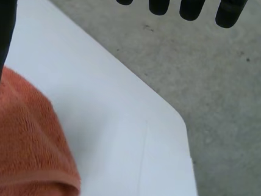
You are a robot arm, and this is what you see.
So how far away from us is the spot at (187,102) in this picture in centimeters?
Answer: 64.8
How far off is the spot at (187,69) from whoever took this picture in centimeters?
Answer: 60.8
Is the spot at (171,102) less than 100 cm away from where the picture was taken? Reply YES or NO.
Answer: YES.
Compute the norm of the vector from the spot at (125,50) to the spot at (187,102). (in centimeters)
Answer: 21.2
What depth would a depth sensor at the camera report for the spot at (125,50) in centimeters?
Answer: 60.6
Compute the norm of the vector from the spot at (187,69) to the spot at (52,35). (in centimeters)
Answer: 33.3
